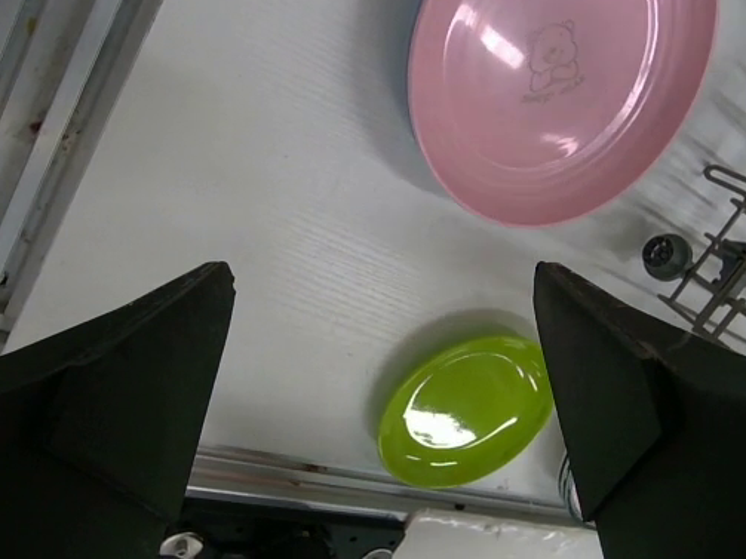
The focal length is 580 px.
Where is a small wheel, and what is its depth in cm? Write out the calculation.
Location: (666, 254)
Endpoints: (667, 233), (667, 280)
Size in pixels = 280 - 233 = 47 px
Physical size: about 3.4 cm
Depth = focal length * physical size / size in pixels = 580 * 3.4 / 47 = 42.0 cm
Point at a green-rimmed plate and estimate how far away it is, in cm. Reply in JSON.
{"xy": [467, 411], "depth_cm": 46.0}
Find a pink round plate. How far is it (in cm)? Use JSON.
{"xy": [567, 21], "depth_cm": 32.8}
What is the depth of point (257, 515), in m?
0.436
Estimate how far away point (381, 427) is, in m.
0.423
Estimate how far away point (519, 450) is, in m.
0.482
